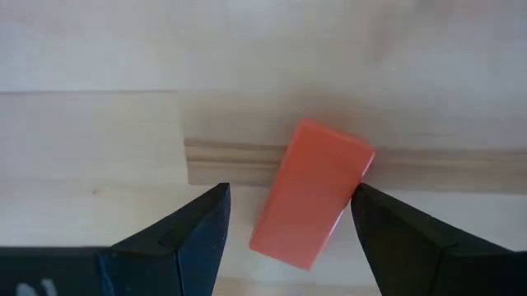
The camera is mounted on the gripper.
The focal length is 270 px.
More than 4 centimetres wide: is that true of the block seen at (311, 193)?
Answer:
Nope.
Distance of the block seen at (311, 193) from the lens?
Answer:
~10.6 centimetres.
